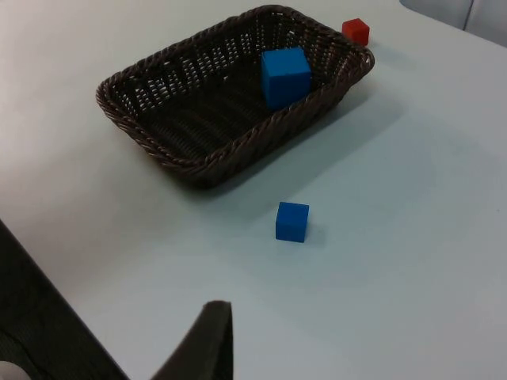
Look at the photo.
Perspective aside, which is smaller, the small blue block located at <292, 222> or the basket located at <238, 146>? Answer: small blue block
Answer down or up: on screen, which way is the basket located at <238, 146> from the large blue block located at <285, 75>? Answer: down
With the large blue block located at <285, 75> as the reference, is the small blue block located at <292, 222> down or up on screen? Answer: down
